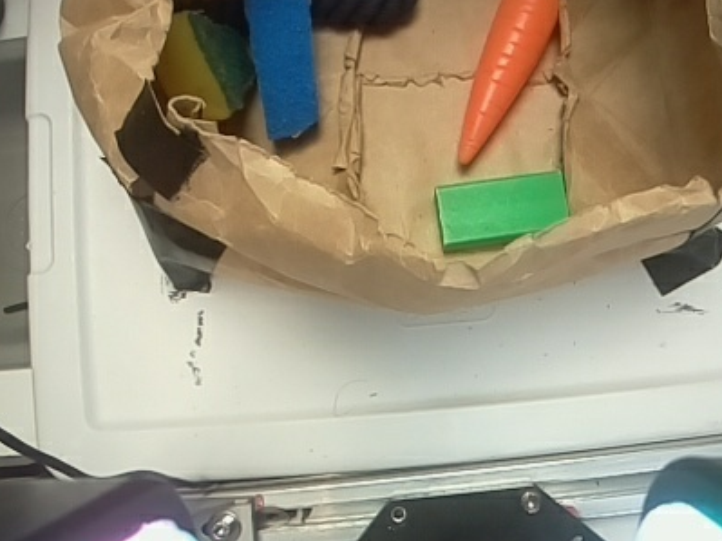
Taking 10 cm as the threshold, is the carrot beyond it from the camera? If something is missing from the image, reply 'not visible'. Yep
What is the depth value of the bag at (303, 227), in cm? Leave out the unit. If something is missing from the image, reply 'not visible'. 17.6
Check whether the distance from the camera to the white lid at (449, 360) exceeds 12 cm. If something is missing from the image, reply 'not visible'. Yep
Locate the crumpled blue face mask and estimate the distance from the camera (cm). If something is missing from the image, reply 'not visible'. not visible
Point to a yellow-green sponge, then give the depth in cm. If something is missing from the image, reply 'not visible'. (205, 62), 25.9 cm
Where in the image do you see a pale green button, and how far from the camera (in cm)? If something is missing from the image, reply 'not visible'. not visible
